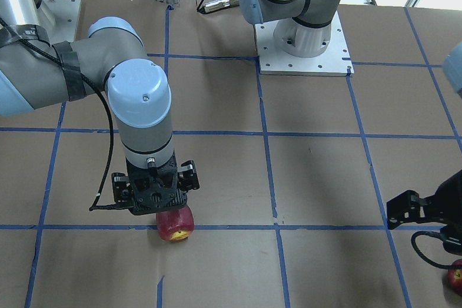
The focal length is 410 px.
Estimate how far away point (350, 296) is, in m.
0.800
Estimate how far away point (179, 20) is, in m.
1.161
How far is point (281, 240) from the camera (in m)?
0.849
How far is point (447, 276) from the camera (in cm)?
82.1
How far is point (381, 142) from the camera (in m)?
0.987
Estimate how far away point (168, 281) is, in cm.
79.8
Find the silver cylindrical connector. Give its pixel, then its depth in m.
(231, 1), 1.167 m
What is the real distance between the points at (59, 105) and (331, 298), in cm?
74.5
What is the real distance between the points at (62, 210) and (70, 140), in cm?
17.5
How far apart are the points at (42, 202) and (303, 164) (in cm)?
58.6
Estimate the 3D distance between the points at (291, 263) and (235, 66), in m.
0.536
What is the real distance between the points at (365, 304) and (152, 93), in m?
0.602
